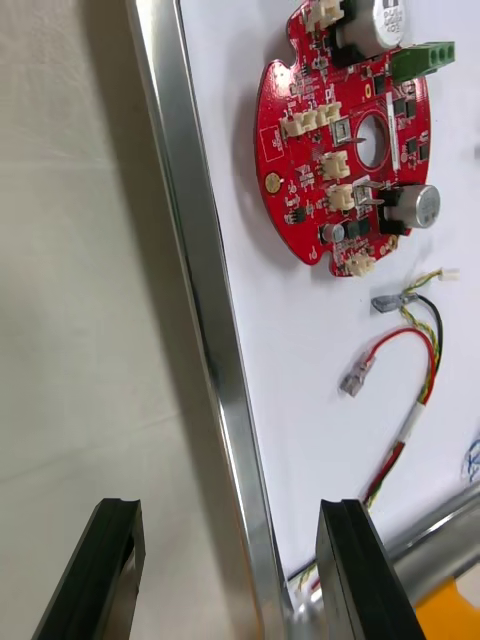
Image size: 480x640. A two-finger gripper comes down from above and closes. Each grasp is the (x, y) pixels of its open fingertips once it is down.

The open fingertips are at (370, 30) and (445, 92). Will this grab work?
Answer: No

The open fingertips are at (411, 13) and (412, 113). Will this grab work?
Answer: Yes

